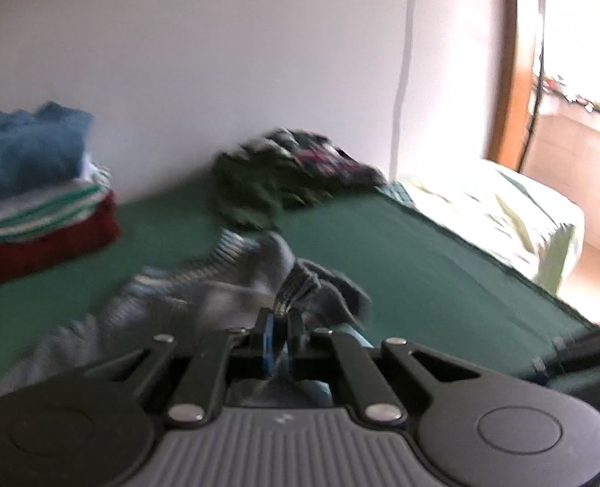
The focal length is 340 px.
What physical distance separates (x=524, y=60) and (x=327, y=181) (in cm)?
118.2

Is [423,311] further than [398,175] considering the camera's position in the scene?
No

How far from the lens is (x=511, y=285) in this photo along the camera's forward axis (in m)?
0.38

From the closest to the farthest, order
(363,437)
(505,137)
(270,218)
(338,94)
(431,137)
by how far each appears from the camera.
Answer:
(363,437) → (270,218) → (338,94) → (431,137) → (505,137)

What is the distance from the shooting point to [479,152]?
3.919 feet

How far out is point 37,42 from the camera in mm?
325

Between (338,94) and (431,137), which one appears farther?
(431,137)

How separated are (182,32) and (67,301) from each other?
0.46 meters

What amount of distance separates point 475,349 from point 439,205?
0.61 meters

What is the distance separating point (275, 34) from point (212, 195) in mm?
338

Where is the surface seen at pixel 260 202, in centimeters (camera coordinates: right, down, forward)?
(-6.1, -6.3, 51.5)

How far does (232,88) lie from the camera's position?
571 millimetres

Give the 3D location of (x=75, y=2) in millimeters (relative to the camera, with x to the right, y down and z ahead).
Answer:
(-346, -375, 327)

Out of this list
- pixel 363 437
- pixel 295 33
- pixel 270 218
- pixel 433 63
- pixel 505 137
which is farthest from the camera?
pixel 505 137

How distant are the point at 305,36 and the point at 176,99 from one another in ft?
0.96

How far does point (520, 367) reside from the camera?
0.27 metres

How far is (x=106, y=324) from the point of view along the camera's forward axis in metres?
0.30

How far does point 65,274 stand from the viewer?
373 mm

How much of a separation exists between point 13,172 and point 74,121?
116mm

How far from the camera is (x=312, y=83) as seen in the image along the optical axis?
2.152ft

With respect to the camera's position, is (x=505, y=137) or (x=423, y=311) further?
(x=505, y=137)

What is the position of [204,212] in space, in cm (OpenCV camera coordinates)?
(-15.2, -4.9, 52.1)

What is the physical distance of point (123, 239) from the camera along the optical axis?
1.479ft
